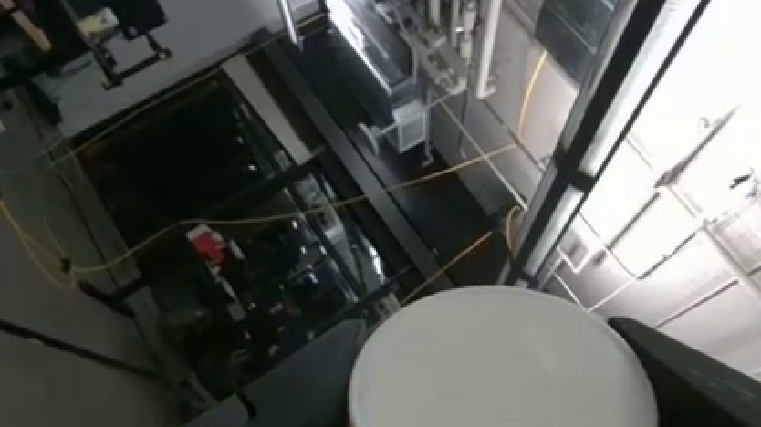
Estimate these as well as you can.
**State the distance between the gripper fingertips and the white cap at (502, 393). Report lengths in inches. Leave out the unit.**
0.9

